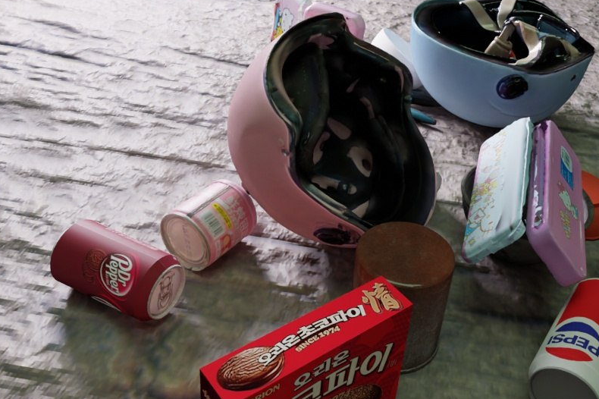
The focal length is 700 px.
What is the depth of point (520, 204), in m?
0.669
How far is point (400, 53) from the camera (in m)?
1.045
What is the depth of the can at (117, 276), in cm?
64.3
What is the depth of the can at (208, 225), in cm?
71.0
